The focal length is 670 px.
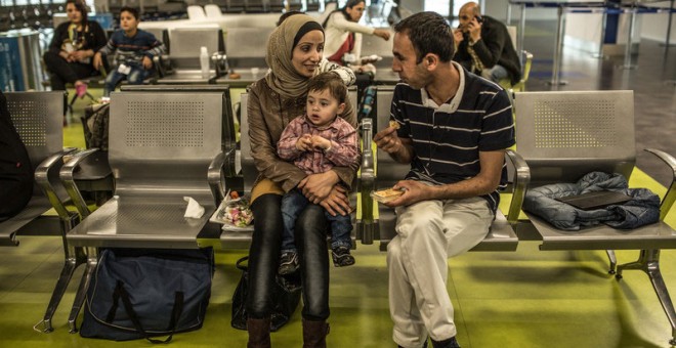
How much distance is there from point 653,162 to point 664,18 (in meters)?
10.7

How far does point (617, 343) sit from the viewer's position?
2.90 metres

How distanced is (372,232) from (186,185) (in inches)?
41.6

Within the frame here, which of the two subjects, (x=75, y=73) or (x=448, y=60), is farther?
(x=75, y=73)

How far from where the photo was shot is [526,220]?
118 inches

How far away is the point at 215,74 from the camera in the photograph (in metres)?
6.52

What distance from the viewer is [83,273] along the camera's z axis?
3312 millimetres

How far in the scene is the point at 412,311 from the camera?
265cm

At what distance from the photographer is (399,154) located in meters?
2.93

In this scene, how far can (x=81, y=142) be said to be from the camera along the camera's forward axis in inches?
248

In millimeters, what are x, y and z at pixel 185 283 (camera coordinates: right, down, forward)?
(-677, 486, 3004)

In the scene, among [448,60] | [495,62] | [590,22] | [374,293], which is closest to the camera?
[448,60]

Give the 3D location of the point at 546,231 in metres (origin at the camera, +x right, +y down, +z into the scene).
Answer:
(0.87, 0.24, 2.82)

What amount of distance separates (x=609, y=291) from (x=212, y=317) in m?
1.95

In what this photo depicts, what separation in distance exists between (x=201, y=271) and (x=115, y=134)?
89cm

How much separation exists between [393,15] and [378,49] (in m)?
7.71

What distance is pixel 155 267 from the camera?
3.04m

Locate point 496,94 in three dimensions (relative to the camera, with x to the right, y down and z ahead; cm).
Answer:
(64, -32, 272)

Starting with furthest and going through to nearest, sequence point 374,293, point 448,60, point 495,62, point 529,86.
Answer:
point 529,86
point 495,62
point 374,293
point 448,60

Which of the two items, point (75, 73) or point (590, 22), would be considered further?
point (590, 22)

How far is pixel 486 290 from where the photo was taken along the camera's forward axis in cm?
339

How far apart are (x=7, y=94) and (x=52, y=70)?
4038mm
